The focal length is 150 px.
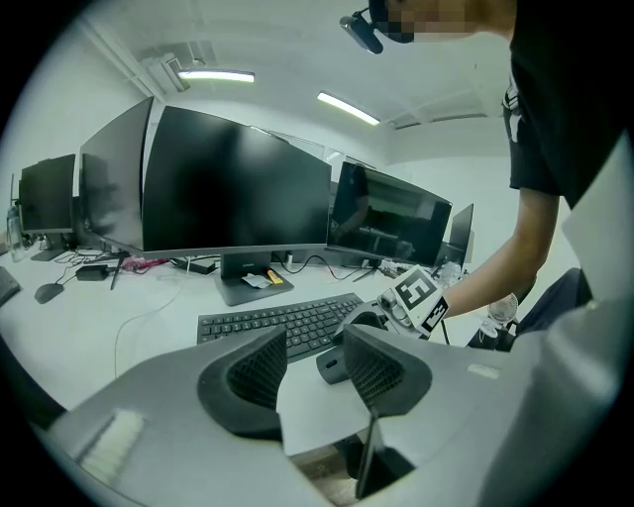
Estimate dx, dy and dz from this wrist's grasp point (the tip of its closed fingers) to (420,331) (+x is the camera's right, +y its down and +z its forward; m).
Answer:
(0.140, 0.059, 0.065)

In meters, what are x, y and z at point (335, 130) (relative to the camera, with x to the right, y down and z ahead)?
(0.383, -2.607, 2.636)

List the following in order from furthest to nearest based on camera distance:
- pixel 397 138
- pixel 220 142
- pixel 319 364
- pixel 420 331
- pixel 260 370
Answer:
pixel 397 138 → pixel 220 142 → pixel 319 364 → pixel 420 331 → pixel 260 370

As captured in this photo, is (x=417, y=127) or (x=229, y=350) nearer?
(x=229, y=350)

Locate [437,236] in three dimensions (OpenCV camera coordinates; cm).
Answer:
(62.4, -8.7, 65.3)

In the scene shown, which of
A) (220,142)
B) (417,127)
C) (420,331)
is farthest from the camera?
(417,127)

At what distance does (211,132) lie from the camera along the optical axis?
233 mm

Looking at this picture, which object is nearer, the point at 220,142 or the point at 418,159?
the point at 220,142

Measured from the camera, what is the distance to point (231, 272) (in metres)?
0.43

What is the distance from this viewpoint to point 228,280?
0.41 m

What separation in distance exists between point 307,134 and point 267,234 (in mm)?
3134

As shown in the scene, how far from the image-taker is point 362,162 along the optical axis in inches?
121.09

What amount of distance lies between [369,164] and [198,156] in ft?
12.34

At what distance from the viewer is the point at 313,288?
50.3 cm

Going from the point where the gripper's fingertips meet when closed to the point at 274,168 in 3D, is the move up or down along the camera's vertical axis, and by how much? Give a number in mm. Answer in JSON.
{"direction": "up", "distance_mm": 284}

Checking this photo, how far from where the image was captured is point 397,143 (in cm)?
292.1

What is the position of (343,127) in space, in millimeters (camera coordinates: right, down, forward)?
(563, -2731, 2655)

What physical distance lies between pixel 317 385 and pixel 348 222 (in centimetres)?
54.1

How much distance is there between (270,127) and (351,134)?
1720 millimetres

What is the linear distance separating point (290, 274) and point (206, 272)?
0.978 feet

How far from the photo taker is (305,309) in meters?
0.35

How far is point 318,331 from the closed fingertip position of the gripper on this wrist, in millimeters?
215

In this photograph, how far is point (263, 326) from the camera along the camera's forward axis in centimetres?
27.0

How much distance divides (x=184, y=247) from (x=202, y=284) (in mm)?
172

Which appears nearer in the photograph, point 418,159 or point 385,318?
point 385,318

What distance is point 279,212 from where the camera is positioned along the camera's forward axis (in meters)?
0.41

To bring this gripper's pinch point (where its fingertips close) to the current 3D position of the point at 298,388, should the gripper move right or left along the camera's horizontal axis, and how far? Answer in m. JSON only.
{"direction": "left", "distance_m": 0.036}
